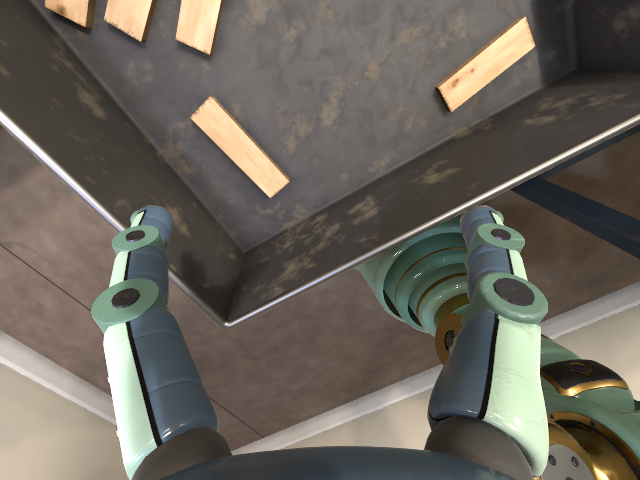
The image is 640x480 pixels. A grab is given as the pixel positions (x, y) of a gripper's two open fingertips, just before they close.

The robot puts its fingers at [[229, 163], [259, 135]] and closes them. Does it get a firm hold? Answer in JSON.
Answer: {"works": true}

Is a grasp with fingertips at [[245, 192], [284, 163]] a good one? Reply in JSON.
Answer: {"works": false, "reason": "off_balance"}

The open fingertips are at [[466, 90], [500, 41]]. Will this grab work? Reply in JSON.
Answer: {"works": false, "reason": "too_narrow"}

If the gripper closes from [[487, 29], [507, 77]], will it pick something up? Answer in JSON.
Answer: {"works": true}

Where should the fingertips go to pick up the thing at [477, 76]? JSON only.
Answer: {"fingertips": [[472, 46], [490, 86]]}

